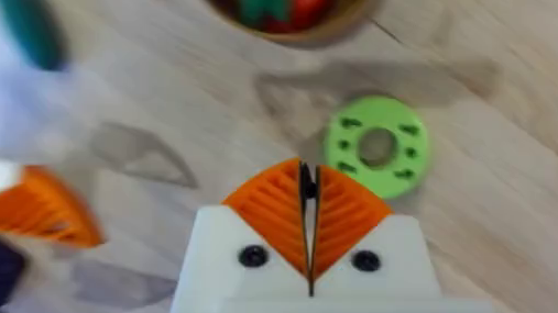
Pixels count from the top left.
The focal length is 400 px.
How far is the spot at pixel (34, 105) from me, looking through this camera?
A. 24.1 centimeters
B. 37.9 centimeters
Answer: B
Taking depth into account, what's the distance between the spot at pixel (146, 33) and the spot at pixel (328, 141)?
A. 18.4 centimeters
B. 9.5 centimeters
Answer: A
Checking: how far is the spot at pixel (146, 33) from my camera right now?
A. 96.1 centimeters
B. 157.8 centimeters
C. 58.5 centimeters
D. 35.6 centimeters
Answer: D
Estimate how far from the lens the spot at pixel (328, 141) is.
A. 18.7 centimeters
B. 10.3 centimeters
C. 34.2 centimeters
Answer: C
